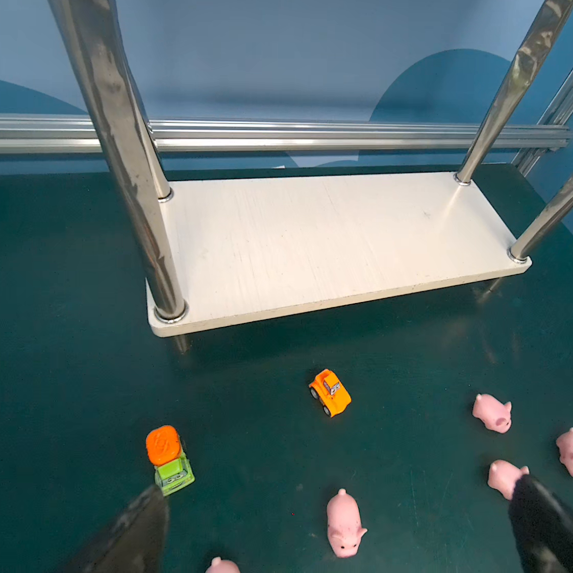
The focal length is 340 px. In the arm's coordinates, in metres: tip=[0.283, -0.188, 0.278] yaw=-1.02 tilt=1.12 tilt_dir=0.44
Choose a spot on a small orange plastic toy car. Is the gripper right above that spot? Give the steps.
Small orange plastic toy car: pixel (328, 389)
Where the gripper would land: (263, 551)
Gap right in the picture ≈ 0.050 m
Gap up in the picture ≈ 0.130 m
Picture right, in the arm's axes = (cos(yaw), sin(yaw)) = (cos(-1.02), sin(-1.02)) = (0.523, -0.852)
Picture up, in the arm's axes = (-sin(yaw), cos(yaw)) = (0.852, 0.523)
Move = gap right × picture right + gap up × picture up = 0.050 × (0.523, -0.852) + 0.130 × (0.852, 0.523) = (0.137, 0.025) m
New position = tip + move = (0.283, -0.188) + (0.137, 0.025) = (0.420, -0.163) m
Length of the move = √(0.137² + 0.025²) = 0.139 m
Lined up (within 0.02 m)? 0.139 ≥ 0.02, so no
